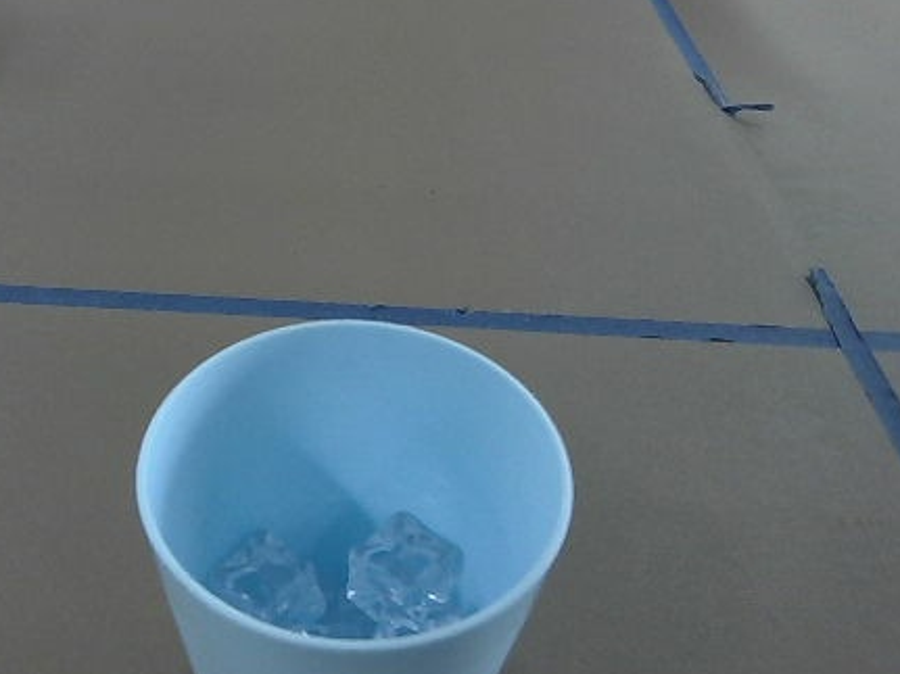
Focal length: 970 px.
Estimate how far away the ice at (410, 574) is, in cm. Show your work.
Physical size ≈ 2.4 cm
Edges: (350, 572), (458, 576)
Size in pixels = √((458 − 350)² + (576 − 572)²) = 108 px
Depth = focal length × physical size ÷ size in pixels = 970 × 2.4 ÷ 108 = 21.6 cm
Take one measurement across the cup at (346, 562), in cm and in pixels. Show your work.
Physical size ≈ 7.1 cm
Edges: (138, 458), (511, 645)
Size in pixels = √((511 − 138)² + (645 − 458)²) = 417 px
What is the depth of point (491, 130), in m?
0.447
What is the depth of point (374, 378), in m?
0.207
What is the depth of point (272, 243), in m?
0.372
